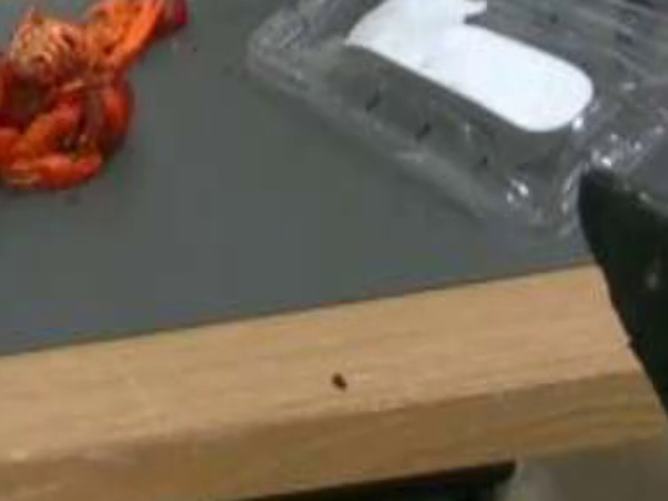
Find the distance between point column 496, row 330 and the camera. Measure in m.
Point column 496, row 330 sits 0.287 m from the camera.
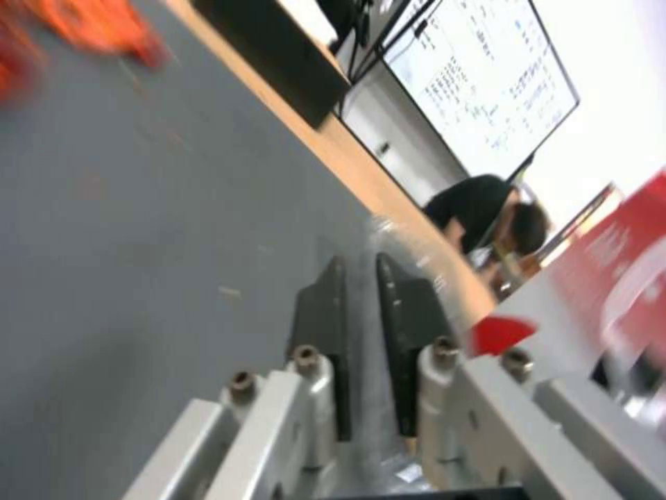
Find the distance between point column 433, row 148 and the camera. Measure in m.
Point column 433, row 148 sits 3.081 m from the camera.
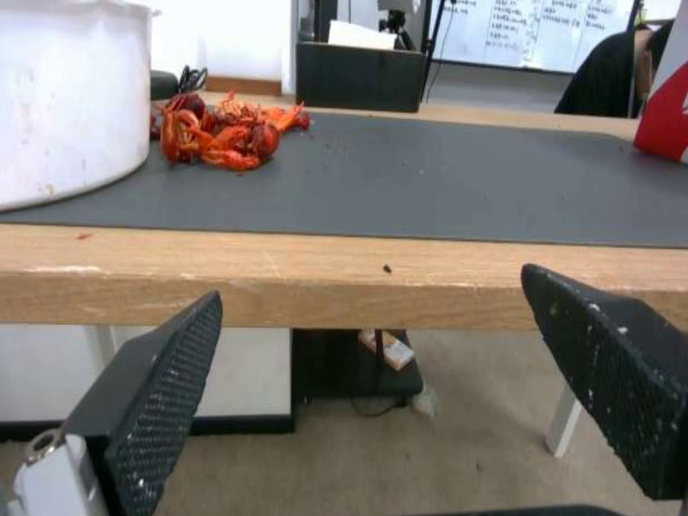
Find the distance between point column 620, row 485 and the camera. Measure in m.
Point column 620, row 485 sits 1.061 m from the camera.
